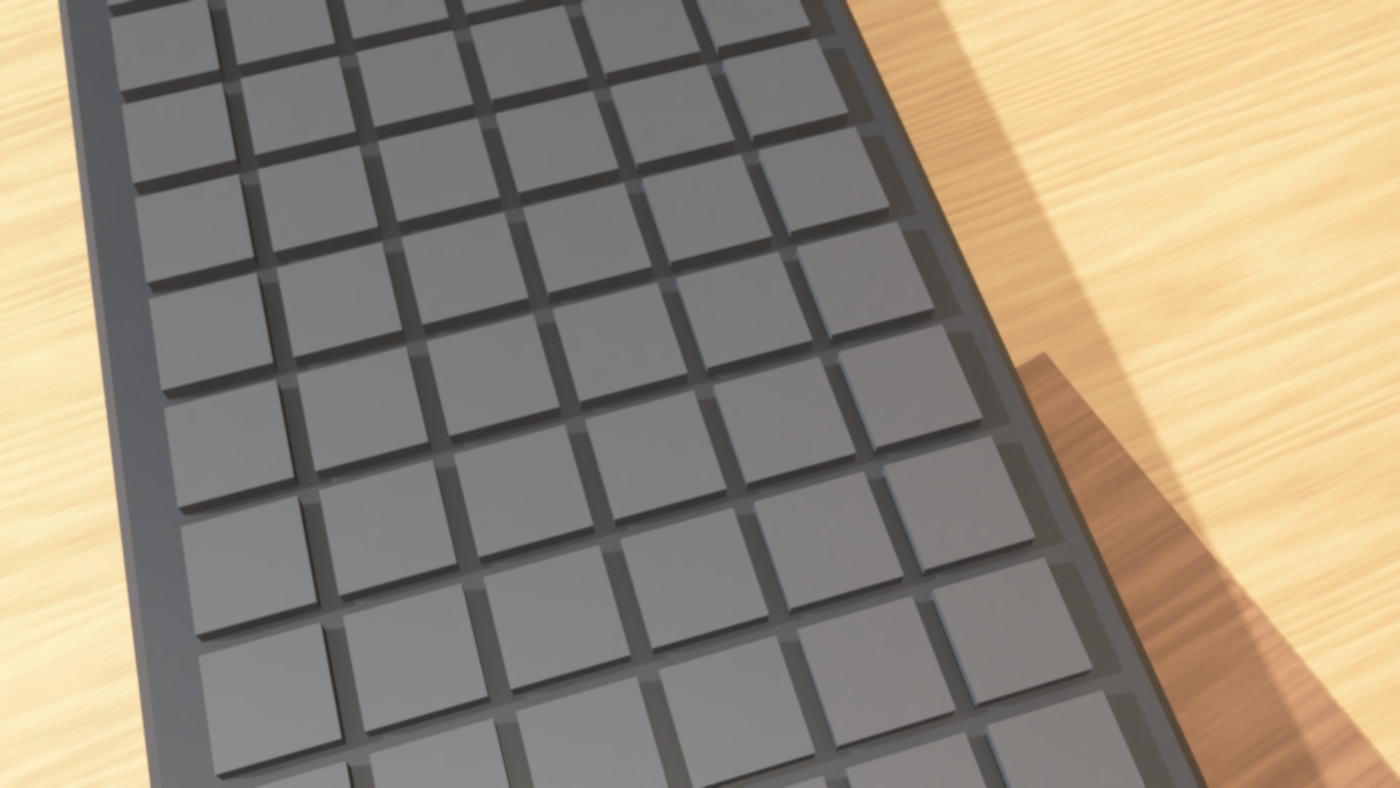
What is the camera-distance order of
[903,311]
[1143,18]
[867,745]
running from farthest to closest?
[1143,18] → [903,311] → [867,745]

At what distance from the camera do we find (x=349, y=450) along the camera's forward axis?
0.20m

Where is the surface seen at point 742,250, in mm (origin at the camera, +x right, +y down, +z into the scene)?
(6, -22, 217)

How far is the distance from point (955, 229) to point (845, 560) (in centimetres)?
7.2

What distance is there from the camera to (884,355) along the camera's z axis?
20.6 cm

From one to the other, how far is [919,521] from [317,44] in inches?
4.95

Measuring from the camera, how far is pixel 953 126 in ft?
0.81

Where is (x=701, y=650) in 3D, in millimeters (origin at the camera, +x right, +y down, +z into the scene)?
(0, 34, 189)

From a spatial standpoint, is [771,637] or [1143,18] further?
[1143,18]

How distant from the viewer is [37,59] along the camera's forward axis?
0.26 m

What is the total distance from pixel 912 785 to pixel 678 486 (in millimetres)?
50

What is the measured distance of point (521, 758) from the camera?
18.2cm

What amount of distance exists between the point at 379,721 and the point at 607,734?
29 mm

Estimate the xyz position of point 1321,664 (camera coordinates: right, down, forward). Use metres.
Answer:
(0.089, 0.039, 0.203)

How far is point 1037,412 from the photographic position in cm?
22.1

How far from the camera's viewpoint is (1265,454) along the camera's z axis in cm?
21.8

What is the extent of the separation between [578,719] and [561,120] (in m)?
0.10

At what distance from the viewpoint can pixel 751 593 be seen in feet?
0.62

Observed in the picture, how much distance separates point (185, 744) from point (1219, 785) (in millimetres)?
138

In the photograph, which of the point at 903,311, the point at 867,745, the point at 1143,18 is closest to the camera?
the point at 867,745

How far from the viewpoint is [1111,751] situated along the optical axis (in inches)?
7.07

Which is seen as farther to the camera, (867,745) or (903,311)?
(903,311)
